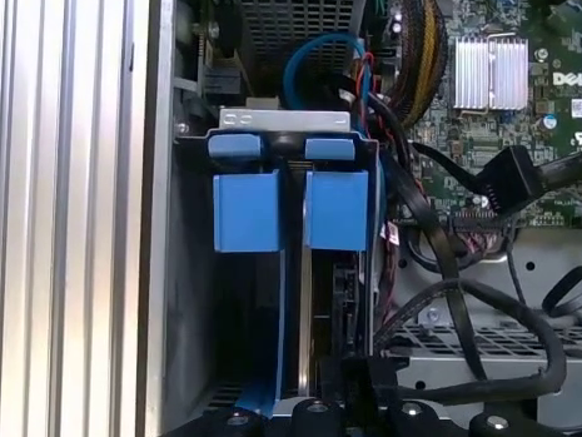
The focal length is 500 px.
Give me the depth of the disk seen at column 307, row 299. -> 175 mm
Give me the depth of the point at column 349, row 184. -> 165 mm
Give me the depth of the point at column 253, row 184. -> 167 mm
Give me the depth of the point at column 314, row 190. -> 165 mm
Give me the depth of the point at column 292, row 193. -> 179 mm
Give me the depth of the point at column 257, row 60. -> 243 mm
